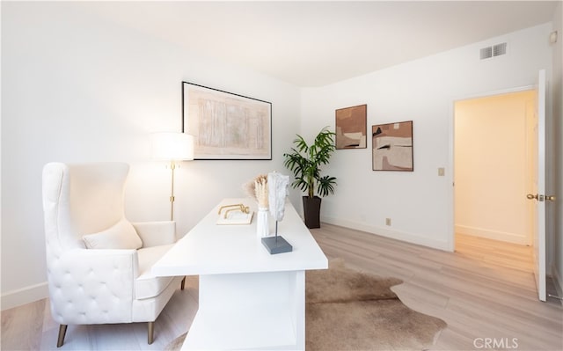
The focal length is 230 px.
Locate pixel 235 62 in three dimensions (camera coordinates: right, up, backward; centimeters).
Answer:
(-67, 164, -329)

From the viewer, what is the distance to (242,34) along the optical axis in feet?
8.42

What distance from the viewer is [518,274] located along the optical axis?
2.31 metres

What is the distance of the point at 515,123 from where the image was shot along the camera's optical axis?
10.6 feet

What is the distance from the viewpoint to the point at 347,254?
2.90m

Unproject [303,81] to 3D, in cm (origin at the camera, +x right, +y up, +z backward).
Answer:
(40, 169, -409)

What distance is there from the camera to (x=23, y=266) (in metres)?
1.90

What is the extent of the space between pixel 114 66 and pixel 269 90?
218 centimetres

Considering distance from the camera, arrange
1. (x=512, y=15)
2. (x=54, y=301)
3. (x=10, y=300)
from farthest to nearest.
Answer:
1. (x=512, y=15)
2. (x=10, y=300)
3. (x=54, y=301)

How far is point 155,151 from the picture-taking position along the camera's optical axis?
235 cm

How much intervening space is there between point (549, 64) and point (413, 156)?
1550 mm

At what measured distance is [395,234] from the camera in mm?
3475

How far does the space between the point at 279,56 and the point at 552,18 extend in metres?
2.87

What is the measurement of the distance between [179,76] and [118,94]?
0.75 m

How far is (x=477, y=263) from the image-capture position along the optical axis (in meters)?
2.61

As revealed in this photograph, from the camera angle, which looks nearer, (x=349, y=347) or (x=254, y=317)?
(x=254, y=317)

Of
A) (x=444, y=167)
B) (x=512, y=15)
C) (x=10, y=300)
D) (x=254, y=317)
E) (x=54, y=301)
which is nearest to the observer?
(x=254, y=317)

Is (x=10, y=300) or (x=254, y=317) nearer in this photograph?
(x=254, y=317)

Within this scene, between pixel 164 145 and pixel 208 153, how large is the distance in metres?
0.82

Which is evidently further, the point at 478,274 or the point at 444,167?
the point at 444,167

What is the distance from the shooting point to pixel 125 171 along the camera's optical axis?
77.0 inches

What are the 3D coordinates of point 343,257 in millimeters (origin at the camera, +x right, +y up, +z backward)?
(766, -1010, -2811)

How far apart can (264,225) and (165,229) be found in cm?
126
